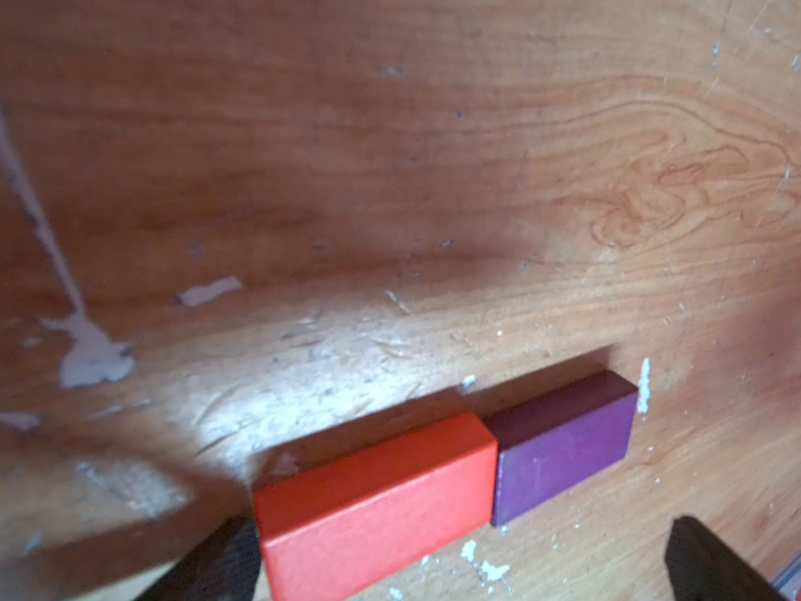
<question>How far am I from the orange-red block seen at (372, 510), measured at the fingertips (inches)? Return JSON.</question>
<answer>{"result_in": 0.8}</answer>
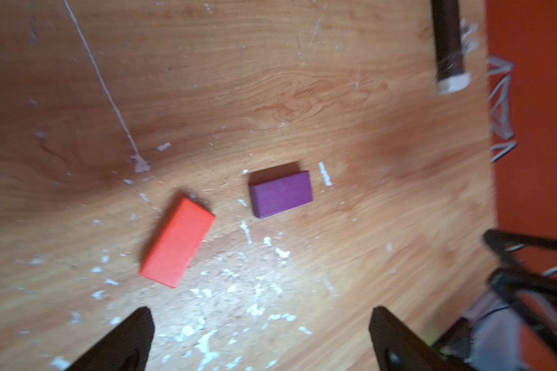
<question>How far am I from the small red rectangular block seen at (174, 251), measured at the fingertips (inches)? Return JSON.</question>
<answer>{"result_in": 3.8}</answer>
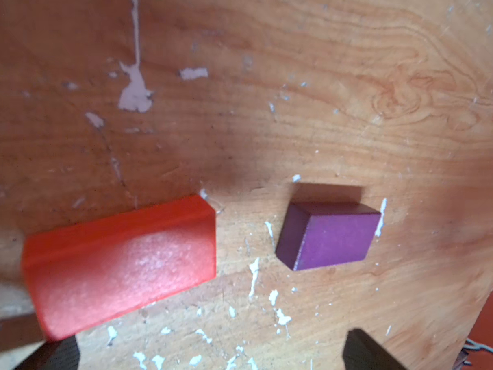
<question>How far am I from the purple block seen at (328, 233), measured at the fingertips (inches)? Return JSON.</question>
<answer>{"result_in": 3.0}</answer>
